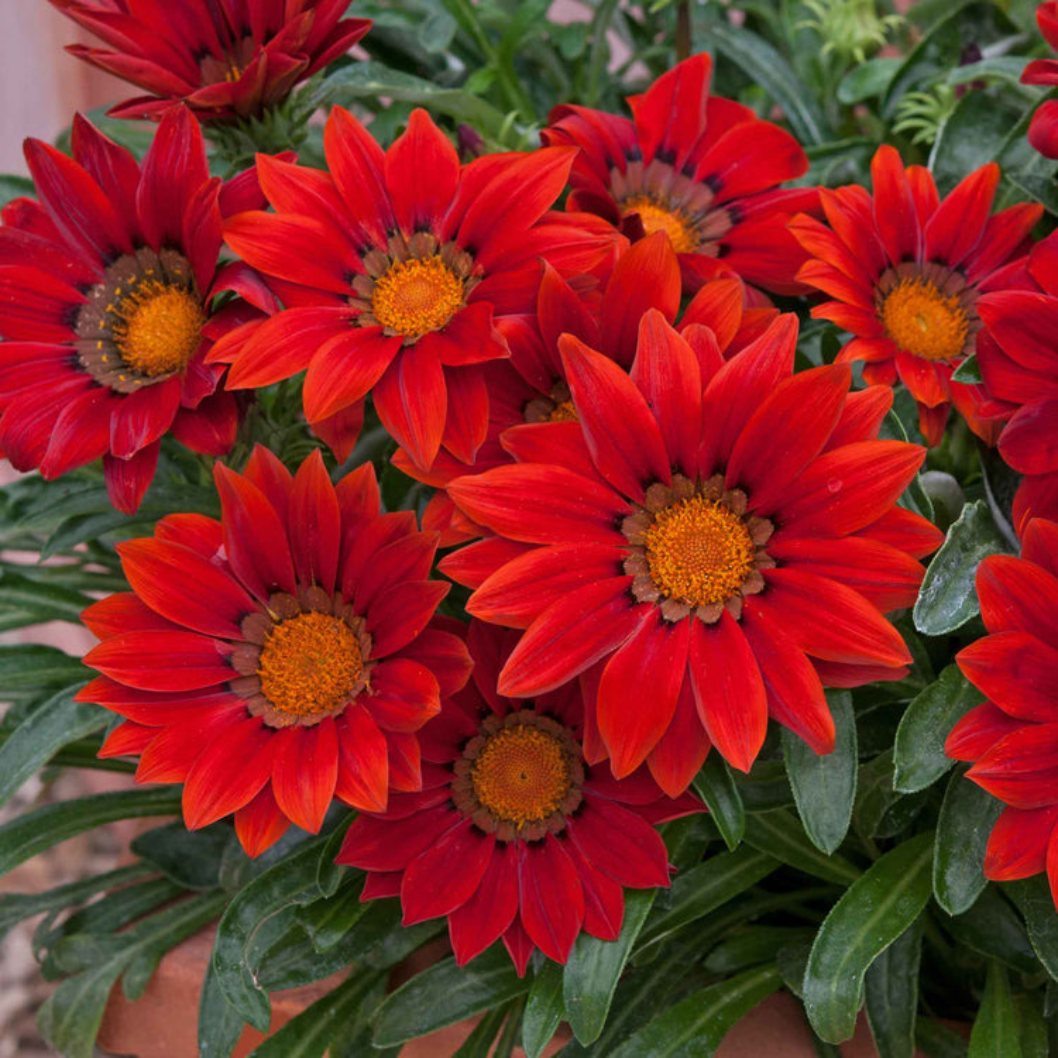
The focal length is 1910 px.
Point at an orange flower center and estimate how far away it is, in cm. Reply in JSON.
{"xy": [309, 665], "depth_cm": 34.4}
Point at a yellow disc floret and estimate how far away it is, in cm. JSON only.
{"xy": [698, 552], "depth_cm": 32.4}
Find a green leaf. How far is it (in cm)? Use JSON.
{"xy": [864, 934], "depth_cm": 34.4}
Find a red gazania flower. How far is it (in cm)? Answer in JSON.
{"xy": [700, 548], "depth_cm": 32.4}
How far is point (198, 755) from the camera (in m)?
0.332
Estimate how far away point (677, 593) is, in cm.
31.9
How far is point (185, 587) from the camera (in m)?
0.341
